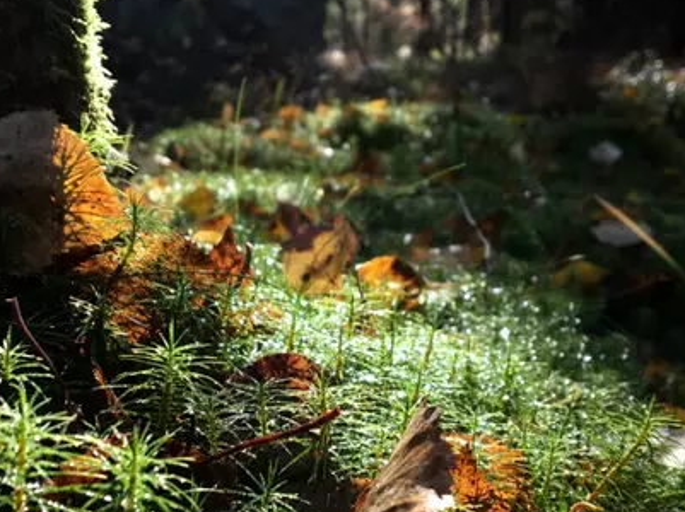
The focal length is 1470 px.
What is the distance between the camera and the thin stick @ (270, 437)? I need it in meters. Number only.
0.316
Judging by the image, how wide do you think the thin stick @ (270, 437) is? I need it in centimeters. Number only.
0.2
